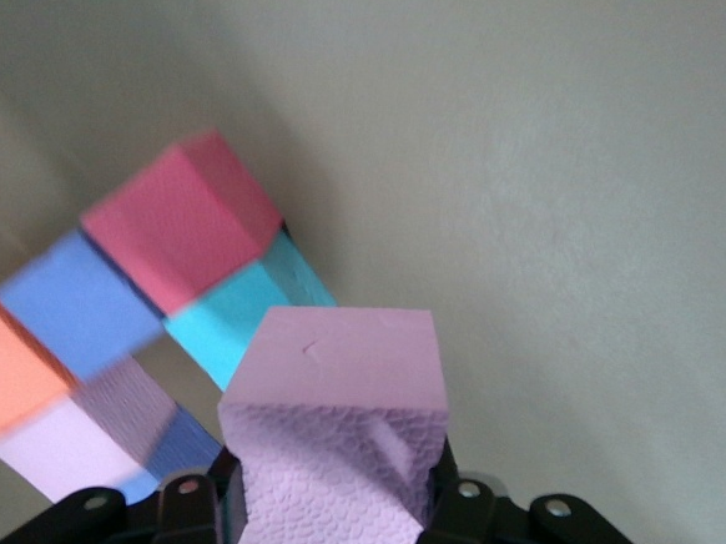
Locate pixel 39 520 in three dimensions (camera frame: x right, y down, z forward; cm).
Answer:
(-6.8, 5.2, 10.1)

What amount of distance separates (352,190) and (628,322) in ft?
0.624

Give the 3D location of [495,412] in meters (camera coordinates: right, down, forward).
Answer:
(0.090, 0.095, 0.324)

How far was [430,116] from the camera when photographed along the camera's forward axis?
254mm

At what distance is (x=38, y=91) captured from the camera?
0.831 feet

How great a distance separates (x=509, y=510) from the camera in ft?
0.373

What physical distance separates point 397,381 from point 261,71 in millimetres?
186

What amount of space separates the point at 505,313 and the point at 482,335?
0.020 m

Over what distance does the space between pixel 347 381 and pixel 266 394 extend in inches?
0.86

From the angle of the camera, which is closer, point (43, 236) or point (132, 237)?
point (132, 237)

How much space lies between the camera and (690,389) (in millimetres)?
315

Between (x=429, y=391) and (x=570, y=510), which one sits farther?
(x=429, y=391)

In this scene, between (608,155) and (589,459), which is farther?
(589,459)

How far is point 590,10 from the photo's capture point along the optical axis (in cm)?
23.5

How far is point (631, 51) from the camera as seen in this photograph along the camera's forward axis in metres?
0.241

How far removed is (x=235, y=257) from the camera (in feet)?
0.732

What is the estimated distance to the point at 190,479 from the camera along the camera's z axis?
0.117 meters

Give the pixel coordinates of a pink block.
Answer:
(344, 437)
